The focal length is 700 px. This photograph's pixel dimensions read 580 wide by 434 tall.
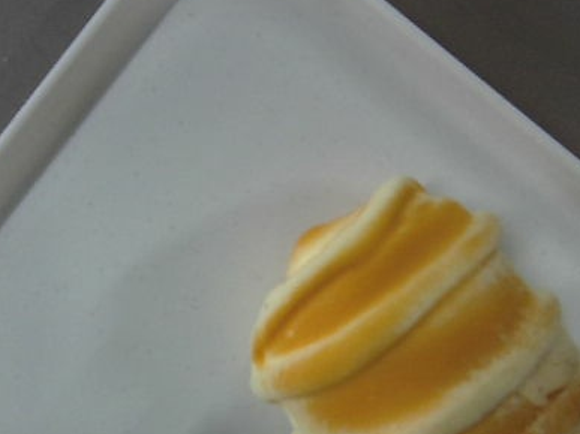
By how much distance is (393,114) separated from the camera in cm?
17.4

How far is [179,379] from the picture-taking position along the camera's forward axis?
172 mm

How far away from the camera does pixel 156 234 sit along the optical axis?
17.0 cm

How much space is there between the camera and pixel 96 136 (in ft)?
0.548

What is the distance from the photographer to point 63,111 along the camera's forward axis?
16.4cm

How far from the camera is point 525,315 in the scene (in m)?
0.145

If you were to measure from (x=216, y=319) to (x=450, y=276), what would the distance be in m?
0.060

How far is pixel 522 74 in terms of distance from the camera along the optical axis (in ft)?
0.590

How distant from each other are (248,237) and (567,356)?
76 millimetres

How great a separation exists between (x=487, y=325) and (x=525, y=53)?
7.7 cm

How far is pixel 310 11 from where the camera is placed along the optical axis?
17.0cm

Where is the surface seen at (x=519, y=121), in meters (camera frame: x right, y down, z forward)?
(0.055, -0.023, 0.172)

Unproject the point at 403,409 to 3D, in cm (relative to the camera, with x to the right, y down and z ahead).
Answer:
(2.2, 3.8, 13.7)

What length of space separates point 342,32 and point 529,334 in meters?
0.083

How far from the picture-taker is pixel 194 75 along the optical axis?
0.169 m

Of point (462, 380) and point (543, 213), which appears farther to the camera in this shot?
point (543, 213)

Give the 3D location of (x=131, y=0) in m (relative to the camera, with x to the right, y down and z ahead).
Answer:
(-0.037, -0.050, 0.160)

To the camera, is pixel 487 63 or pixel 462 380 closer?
pixel 462 380

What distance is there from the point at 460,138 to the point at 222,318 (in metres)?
0.074

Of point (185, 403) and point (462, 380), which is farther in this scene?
point (185, 403)
